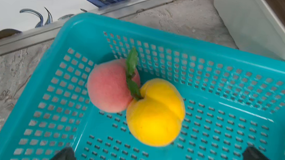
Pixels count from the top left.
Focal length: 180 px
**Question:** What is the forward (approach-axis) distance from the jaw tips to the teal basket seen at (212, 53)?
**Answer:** 11.7cm

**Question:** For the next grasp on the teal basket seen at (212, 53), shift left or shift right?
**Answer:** right

